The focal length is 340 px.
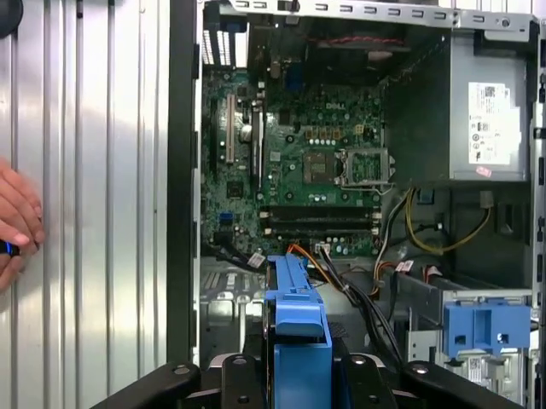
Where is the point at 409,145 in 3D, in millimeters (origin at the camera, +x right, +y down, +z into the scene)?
(163, -74, 398)

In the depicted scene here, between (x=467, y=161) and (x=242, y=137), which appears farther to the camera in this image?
(x=242, y=137)

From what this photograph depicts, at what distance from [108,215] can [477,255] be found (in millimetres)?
469

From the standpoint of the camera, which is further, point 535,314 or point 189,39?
point 535,314

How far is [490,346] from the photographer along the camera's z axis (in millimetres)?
309

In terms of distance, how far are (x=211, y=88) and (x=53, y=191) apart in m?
0.247

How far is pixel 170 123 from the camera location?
27.9cm

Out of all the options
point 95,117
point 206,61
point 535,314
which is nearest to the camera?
point 535,314

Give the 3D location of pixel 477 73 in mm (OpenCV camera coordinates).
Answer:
(198, -129, 321)

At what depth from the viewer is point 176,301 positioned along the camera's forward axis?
280 mm

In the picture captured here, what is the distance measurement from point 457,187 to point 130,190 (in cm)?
42.8

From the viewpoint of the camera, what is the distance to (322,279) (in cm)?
40.8

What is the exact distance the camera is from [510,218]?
0.328 metres

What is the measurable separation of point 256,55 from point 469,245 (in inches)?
13.83

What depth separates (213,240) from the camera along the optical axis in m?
0.424

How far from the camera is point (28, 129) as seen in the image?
1.430ft

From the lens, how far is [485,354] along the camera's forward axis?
0.319 meters

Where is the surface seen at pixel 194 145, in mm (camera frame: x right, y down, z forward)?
(-65, -53, 286)

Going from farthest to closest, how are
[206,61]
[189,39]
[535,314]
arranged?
[206,61] → [535,314] → [189,39]

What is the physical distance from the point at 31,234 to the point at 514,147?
0.549 metres

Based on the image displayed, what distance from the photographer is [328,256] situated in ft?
1.359

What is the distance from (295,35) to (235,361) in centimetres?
31.0

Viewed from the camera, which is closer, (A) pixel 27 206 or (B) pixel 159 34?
(A) pixel 27 206
